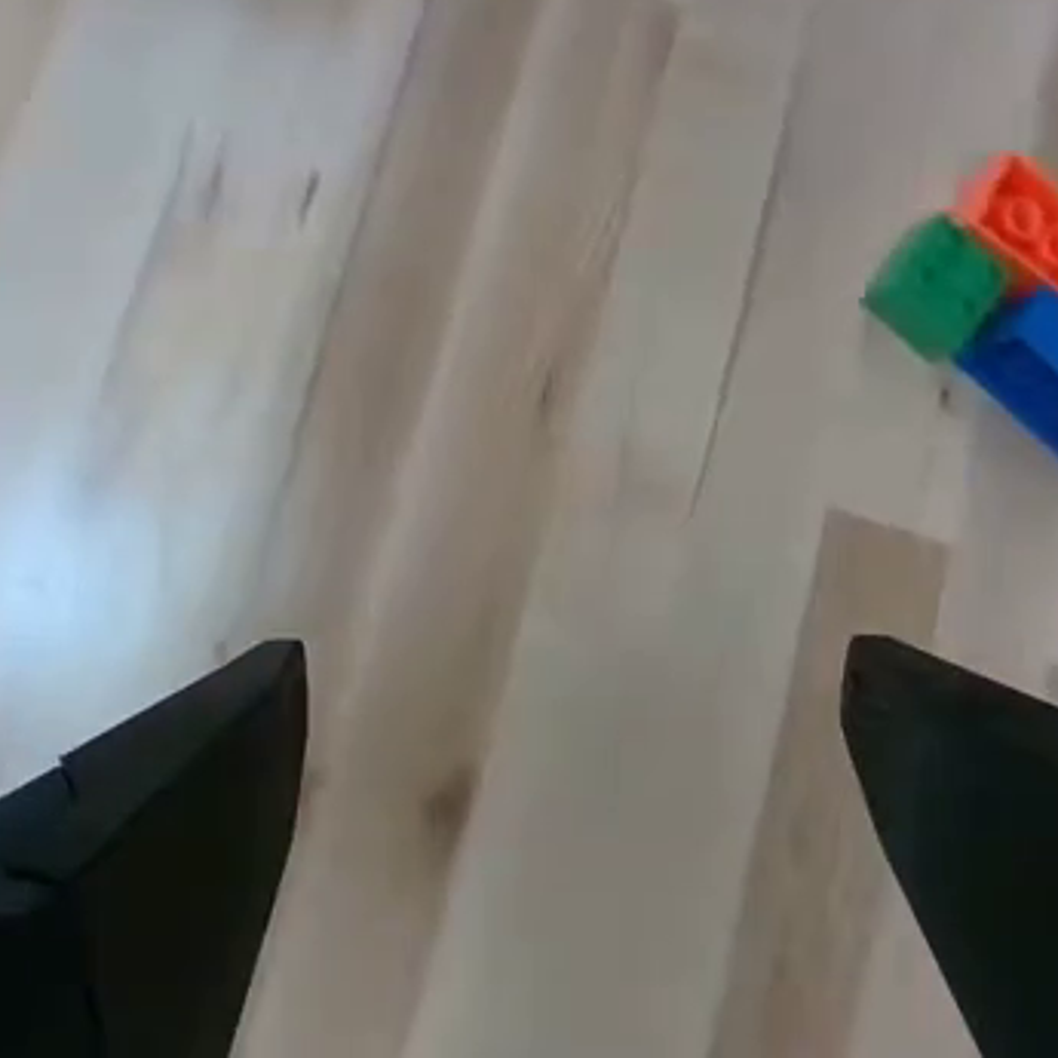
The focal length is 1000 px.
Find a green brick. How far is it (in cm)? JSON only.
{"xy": [933, 295], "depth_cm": 31.1}
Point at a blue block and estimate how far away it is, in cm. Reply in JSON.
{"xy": [1041, 357], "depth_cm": 30.4}
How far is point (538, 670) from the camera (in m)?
0.290
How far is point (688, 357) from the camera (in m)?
0.310
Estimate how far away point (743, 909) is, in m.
0.296
